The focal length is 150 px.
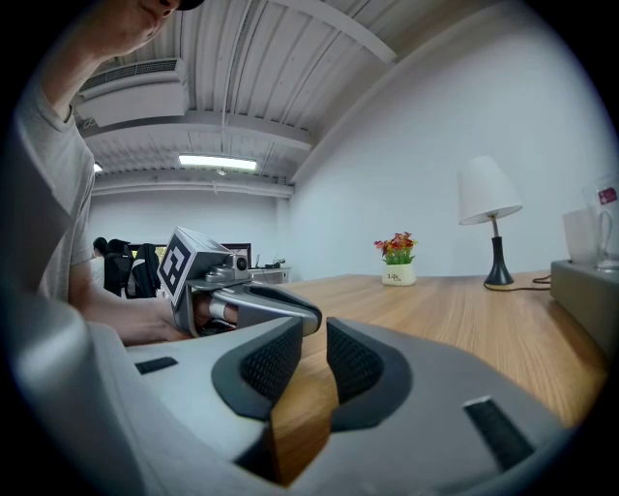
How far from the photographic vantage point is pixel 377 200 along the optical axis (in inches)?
52.28

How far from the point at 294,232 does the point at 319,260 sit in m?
1.007

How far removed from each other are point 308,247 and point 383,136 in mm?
1904

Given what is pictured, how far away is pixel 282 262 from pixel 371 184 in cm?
196.4

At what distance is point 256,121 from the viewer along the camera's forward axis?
167.8cm

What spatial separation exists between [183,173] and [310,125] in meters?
2.722

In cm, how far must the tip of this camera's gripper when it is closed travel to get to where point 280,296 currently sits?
4.0

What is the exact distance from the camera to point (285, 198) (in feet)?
10.979

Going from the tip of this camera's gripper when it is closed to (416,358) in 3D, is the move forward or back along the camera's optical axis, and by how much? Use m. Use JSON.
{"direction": "back", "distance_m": 0.059}

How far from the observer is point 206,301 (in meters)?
0.113

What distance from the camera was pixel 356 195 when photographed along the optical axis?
61.51 inches

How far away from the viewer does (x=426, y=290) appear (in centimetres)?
36.8

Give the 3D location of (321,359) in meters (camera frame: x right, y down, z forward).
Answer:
(0.013, 0.132, 0.145)

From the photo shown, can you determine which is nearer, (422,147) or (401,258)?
(401,258)

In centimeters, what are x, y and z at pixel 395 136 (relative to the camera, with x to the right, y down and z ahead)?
(80.1, -104.6, 107.7)

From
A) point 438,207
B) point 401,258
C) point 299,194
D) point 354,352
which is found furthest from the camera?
point 299,194

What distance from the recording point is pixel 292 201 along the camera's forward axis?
307.9 cm

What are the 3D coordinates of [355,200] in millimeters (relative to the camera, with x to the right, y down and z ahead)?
(508, -525, 1578)

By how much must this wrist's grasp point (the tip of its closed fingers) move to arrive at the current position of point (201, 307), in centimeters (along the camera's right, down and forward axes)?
(-9.4, 0.4, 0.5)

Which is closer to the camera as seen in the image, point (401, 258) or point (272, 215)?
point (401, 258)

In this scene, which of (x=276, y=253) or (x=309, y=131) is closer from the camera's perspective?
(x=309, y=131)

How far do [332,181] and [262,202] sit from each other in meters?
2.071

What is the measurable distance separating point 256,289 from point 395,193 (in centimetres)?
140.4

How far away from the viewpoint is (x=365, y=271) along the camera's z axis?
148.8 centimetres

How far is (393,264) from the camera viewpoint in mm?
499

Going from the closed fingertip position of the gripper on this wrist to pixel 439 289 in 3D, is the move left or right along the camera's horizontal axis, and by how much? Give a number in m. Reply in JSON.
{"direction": "right", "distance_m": 0.397}

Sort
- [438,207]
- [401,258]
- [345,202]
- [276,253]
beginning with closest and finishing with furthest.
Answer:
[401,258] < [438,207] < [345,202] < [276,253]
